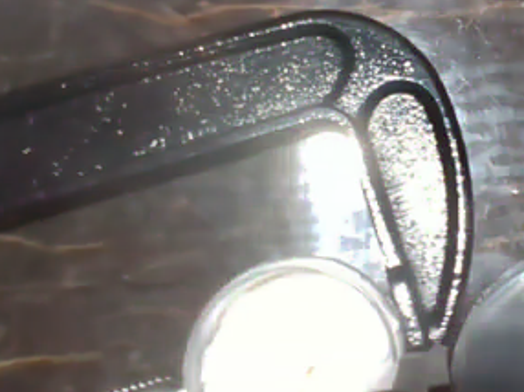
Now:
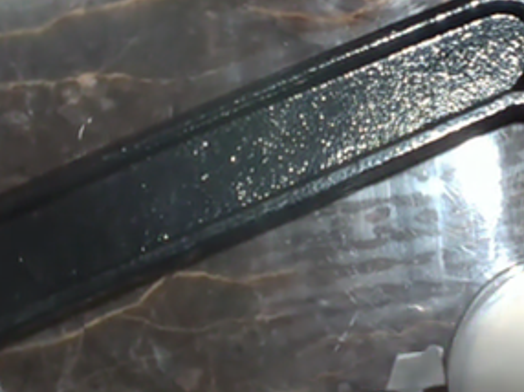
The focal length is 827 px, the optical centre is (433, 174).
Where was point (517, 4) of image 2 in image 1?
[333, 29]
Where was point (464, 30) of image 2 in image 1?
[285, 45]
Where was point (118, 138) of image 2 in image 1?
out of view
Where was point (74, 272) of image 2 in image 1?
out of view
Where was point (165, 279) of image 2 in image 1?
out of view
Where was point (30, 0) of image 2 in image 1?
out of view
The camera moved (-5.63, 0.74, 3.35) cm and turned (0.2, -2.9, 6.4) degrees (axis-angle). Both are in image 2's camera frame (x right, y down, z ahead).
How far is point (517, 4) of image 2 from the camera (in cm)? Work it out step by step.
In image 1: (333, 29)
Lens distortion: small
Corrected for the turn = (333, 29) rotated by (-0.2, 2.9, -6.4) degrees = (360, 42)
Disparity in x = 360 − 517 = -157 px
Pixels from centre = 360 − 433 = -73 px
Depth = (focal length × move right − pixels from centre × move ahead) ÷ disparity = (827 × (-5.63) − (-73) × 3.35) ÷ (-157) = (-4656.01 − (-244.55)) ÷ (-157) = -4411.46 ÷ (-157) = 28.1 cm
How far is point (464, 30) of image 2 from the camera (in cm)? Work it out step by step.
In image 1: (285, 45)
Lens distortion: small
Corrected for the turn = (285, 45) rotated by (-0.2, 2.9, -6.4) degrees = (315, 64)
Disparity in x = 315 − 464 = -149 px
Pixels from centre = 315 − 433 = -118 px
Depth = (focal length × move right − pixels from centre × move ahead) ÷ disparity = (827 × (-5.63) − (-118) × 3.35) ÷ (-149) = (-4656.01 − (-395.3)) ÷ (-149) = -4260.71 ÷ (-149) = 28.6 cm
